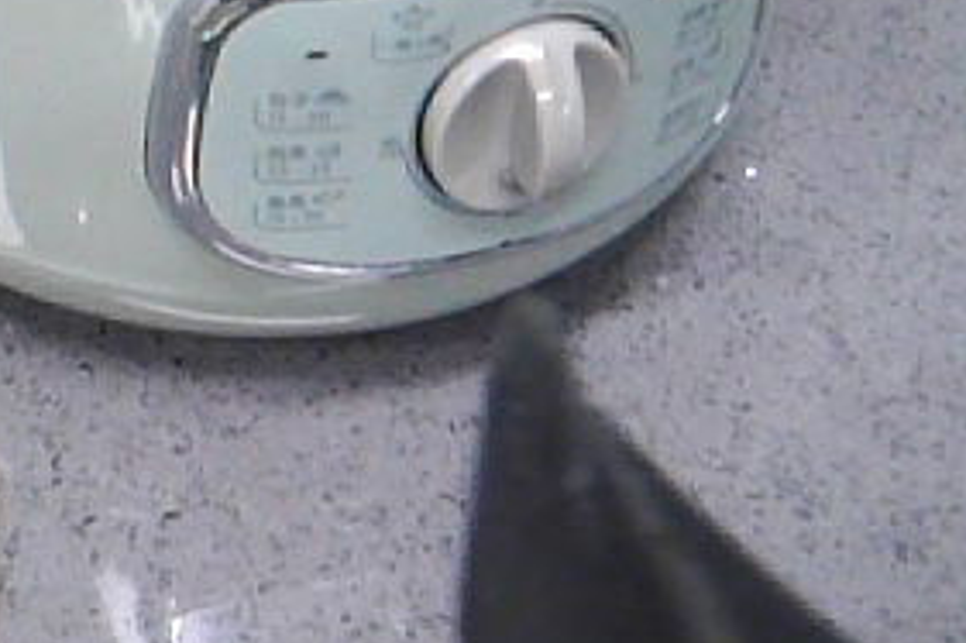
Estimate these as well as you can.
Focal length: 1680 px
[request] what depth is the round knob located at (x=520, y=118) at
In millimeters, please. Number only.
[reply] 284
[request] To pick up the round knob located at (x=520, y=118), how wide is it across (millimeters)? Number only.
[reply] 38
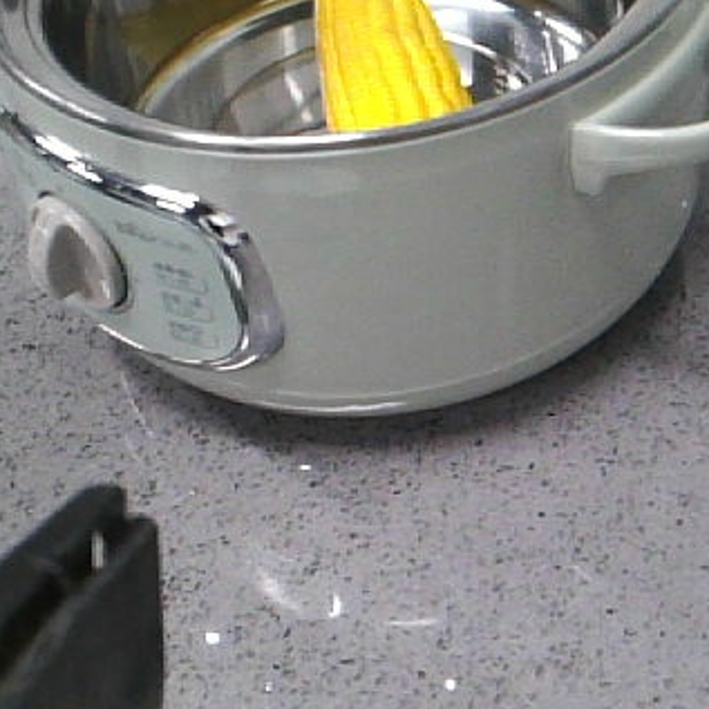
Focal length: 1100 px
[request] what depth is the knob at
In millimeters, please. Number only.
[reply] 331
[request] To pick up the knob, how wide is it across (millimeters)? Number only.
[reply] 35
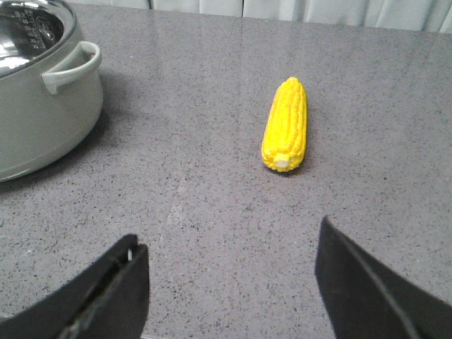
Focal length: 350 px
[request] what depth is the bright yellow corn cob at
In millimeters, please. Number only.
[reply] 396
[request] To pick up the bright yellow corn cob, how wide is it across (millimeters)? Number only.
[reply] 48
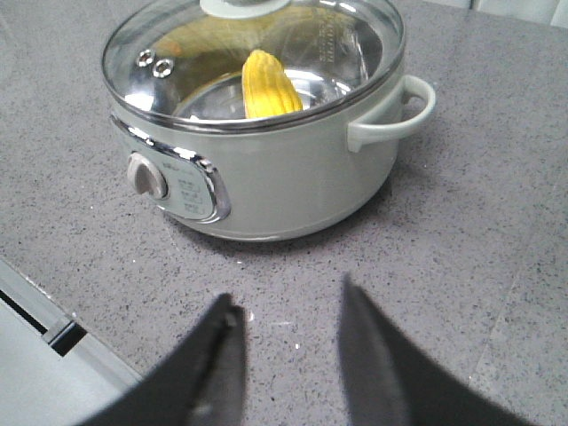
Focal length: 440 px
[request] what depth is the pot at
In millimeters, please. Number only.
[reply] 302
